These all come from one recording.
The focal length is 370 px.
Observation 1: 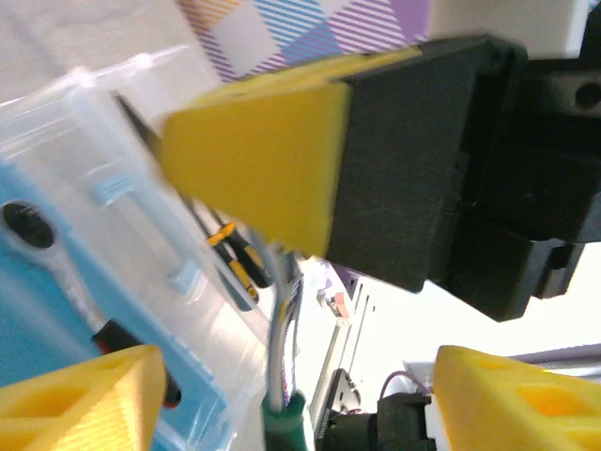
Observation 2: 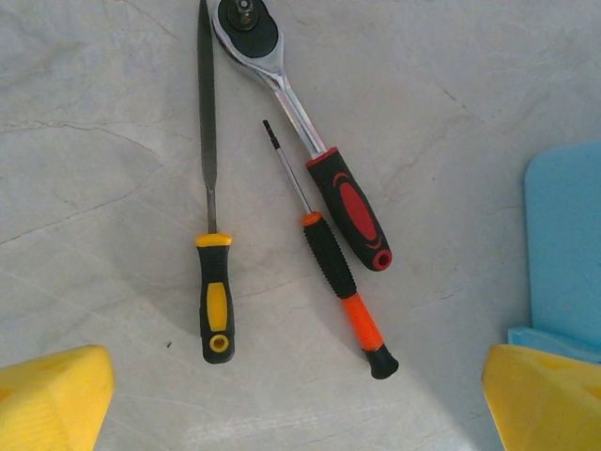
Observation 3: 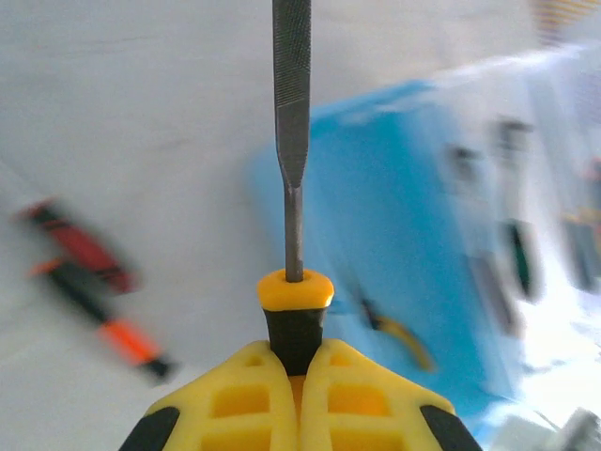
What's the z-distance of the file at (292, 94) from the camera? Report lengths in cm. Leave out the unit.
7.4
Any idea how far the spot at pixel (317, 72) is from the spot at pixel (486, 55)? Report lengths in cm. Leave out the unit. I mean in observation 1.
3.7
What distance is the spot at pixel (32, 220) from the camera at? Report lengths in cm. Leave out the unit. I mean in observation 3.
18.7
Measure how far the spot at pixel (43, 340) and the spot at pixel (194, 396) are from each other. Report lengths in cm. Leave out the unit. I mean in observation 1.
10.5
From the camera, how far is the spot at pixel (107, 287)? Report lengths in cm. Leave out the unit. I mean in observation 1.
22.9
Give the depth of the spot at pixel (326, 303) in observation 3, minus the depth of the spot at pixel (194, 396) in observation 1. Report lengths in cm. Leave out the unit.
-16.9
